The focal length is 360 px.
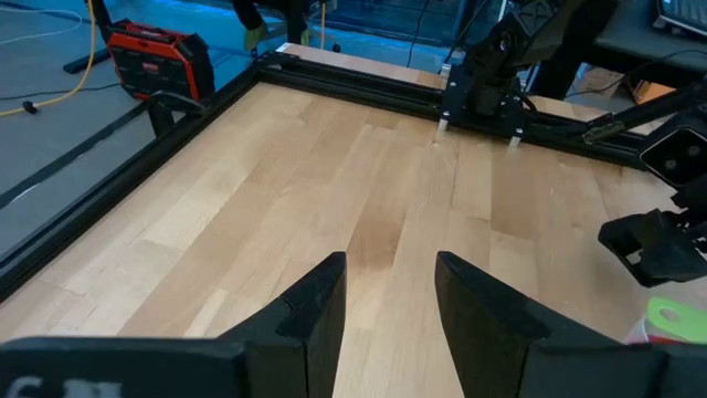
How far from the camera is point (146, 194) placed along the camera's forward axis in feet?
1.25

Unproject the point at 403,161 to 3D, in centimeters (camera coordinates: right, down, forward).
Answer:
(6.1, -5.2, 46.6)

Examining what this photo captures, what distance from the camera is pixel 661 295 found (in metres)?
0.35

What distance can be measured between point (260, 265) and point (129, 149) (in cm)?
180.4

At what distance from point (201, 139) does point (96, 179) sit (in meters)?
1.48

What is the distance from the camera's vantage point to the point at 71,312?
11.06 inches

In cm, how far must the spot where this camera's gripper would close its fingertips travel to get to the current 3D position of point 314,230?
26.4

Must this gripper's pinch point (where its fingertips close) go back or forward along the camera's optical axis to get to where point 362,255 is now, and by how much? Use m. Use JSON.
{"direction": "forward", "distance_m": 0.241}

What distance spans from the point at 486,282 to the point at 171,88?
7.346ft

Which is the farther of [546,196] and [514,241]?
[546,196]

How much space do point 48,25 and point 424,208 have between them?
3.65 metres

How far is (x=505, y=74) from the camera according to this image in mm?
481

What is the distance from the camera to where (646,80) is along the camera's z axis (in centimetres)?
72.9

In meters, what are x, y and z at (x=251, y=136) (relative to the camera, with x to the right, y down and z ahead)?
(-0.140, -0.087, 0.475)

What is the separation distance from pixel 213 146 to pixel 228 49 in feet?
8.46

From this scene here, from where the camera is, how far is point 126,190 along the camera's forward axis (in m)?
0.38

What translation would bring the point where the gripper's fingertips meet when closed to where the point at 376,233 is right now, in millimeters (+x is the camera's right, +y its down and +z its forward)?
(10, 14, 262)

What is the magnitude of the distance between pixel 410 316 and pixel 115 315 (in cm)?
24.0

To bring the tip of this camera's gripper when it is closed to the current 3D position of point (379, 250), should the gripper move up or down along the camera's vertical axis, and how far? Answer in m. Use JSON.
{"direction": "down", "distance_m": 0.029}

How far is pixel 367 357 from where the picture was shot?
279 mm

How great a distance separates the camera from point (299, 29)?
228.1cm

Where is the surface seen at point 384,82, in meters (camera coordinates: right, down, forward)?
(0.046, -0.196, 0.585)

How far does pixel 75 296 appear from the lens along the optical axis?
290 millimetres

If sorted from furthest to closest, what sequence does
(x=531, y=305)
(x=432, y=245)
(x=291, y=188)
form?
(x=291, y=188) → (x=432, y=245) → (x=531, y=305)

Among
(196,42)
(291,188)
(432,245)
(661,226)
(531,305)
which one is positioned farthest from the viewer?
(196,42)

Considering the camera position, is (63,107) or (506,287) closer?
(506,287)
